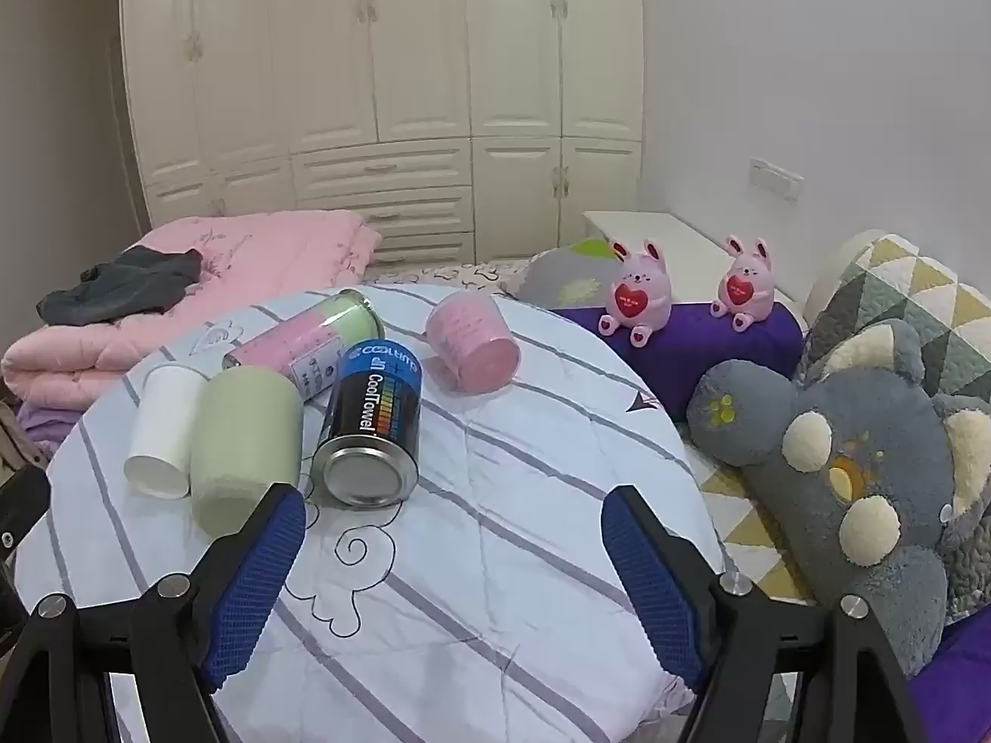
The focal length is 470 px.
If the white cup seen at <159, 458> slides left in the image, does the sideways gap between it and the pink cup seen at <469, 335> get smaller? -> No.
Which way should the grey plush toy be pushed to move it toward the nearest side edge of the photo, right or left? -> Right.
If the camera faces along -z, as in OpenGL, which would have the smaller z coordinate, the white cup seen at <159, 458> or the grey plush toy? -> The grey plush toy.
Suppose a caption reads 'the white cup seen at <159, 458> appears on the right side of the grey plush toy'. Is the caption correct? -> No.
Scanning the photo from top to bottom, which of the grey plush toy or the pink cup seen at <469, 335> would you reach first? -> The pink cup.
